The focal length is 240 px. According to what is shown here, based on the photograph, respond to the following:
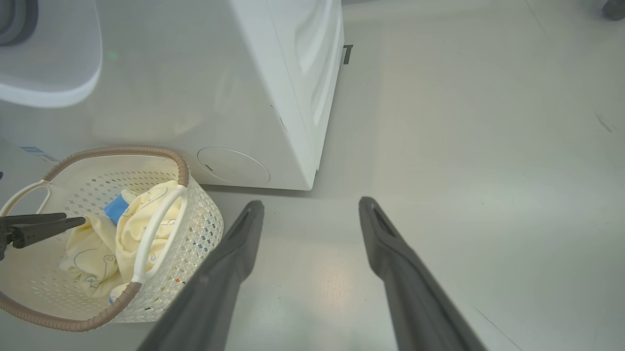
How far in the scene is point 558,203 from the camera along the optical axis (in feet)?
1.004

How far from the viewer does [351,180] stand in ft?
1.284

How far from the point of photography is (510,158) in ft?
1.160

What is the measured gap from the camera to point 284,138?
0.864 feet

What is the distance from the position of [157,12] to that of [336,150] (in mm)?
315

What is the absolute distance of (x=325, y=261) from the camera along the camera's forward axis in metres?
0.332

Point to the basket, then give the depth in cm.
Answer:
(195,228), 30.1 cm

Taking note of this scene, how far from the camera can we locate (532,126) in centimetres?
37.4

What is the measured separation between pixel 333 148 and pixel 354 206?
0.392 ft

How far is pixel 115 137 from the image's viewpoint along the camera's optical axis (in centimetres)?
33.1

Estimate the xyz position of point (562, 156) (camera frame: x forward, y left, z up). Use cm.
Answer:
(33.7, -36.5, 2.6)

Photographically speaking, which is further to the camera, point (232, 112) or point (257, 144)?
point (257, 144)

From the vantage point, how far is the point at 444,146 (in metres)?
0.388

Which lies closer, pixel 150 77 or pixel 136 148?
pixel 150 77

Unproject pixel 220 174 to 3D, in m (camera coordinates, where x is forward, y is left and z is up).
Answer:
(0.370, 0.138, -0.001)

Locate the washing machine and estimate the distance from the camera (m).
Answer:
(288, 73), 0.250 m

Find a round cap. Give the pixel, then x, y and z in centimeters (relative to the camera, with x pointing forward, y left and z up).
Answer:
[233, 165], at (33.6, 10.7, 1.2)

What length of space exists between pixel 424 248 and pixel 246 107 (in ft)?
0.904

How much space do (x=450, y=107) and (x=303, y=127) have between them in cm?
29.2

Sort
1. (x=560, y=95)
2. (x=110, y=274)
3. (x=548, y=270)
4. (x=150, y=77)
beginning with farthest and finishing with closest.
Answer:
(x=560, y=95) > (x=110, y=274) > (x=548, y=270) > (x=150, y=77)
